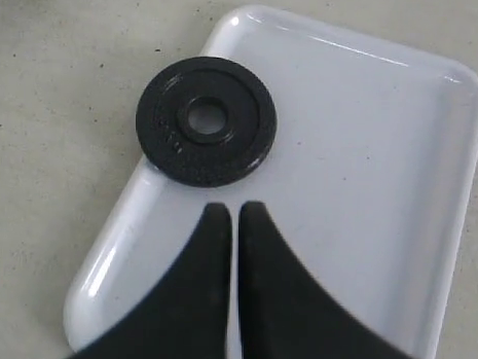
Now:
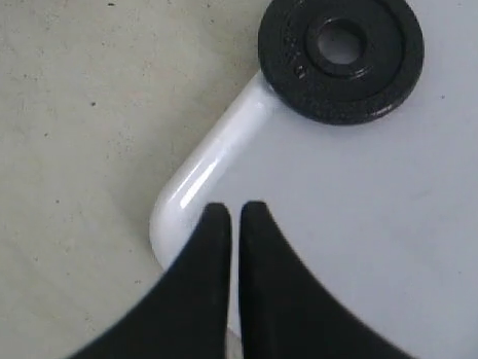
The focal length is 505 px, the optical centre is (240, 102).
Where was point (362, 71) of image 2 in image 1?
[229, 135]
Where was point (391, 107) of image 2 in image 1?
[258, 160]
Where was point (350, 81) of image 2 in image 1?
[220, 146]
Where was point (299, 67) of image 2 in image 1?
[176, 144]
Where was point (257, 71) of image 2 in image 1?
[142, 155]
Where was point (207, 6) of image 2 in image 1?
[88, 109]
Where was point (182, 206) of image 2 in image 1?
[91, 295]
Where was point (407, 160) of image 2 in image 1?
[282, 202]
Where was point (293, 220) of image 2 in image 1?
hidden
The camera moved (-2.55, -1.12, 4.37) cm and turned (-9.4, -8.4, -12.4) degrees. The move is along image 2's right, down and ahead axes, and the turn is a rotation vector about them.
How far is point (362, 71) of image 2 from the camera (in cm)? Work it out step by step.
Match in image 1: (229, 135)
Lens distortion: small
With the camera's turn undone = (229, 135) rotated by (9.4, 8.4, 12.4) degrees = (305, 57)
Parallax in x = 305 - 362 = -57 px
Pixels from centre = 305 - 240 = 65 px
Depth = (focal length * move right - pixels from centre * move ahead) / parallax = (505 * (-2.55) - 65 * 4.37) / (-57) = (-1287.75 - 284.05) / (-57) = -1571.8 / (-57) = 27.6 cm
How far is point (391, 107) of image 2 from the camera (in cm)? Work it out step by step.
Match in image 1: (258, 160)
Lens distortion: small
With the camera's turn undone = (258, 160) rotated by (9.4, 8.4, 12.4) degrees = (328, 88)
Parallax in x = 328 - 391 = -63 px
Pixels from centre = 328 - 240 = 88 px
Depth = (focal length * move right - pixels from centre * move ahead) / parallax = (505 * (-2.55) - 88 * 4.37) / (-63) = (-1287.75 - 384.56) / (-63) = -1672.31 / (-63) = 26.5 cm
